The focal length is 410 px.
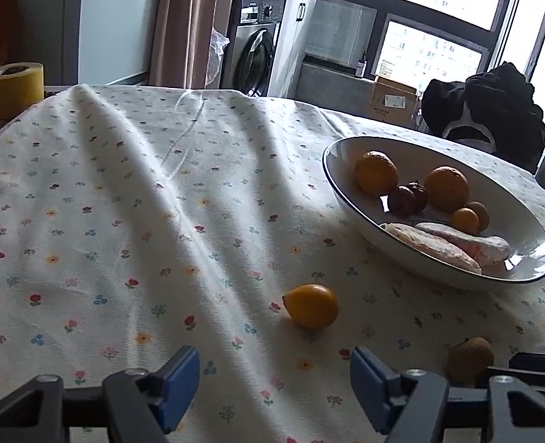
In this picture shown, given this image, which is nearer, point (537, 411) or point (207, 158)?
point (537, 411)

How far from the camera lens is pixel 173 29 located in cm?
112.7

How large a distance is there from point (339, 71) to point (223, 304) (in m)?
2.886

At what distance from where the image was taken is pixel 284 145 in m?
0.398

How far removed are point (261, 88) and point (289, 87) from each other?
2.246ft

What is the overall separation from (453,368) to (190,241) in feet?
0.560

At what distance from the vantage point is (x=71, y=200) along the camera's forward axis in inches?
10.59

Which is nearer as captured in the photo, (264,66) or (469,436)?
(469,436)

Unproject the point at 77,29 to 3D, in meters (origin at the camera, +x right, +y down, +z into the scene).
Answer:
(-0.457, -0.464, 0.796)

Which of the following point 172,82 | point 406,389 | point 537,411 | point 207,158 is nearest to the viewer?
point 537,411

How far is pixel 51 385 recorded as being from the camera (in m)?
0.081

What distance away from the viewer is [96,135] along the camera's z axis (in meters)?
0.357

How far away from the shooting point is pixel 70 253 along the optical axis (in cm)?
22.4

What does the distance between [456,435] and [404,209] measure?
19.7 cm

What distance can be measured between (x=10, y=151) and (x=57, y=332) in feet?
0.709

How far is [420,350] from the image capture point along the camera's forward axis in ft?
0.700

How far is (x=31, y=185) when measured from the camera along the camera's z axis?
0.277 m

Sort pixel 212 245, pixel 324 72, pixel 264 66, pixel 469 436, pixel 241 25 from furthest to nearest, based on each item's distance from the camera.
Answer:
pixel 324 72, pixel 264 66, pixel 241 25, pixel 212 245, pixel 469 436

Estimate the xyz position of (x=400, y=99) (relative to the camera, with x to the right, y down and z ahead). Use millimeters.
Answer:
(805, -788, 2396)

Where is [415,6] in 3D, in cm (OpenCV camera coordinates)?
(98.9, -152.7, 242.2)

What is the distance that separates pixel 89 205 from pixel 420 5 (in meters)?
2.864

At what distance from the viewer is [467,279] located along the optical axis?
23.1 centimetres

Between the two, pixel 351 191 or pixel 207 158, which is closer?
pixel 351 191
